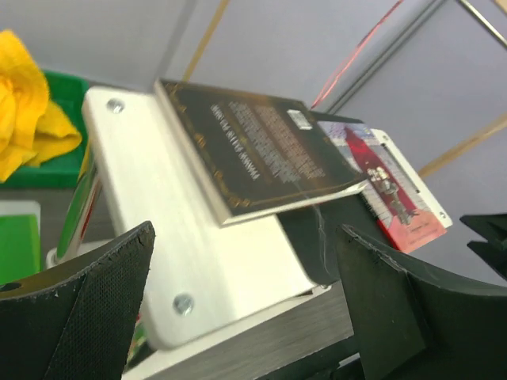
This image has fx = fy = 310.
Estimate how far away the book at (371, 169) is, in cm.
40.4
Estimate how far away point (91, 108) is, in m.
0.224
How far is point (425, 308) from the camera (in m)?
0.077
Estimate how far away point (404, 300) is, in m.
0.087
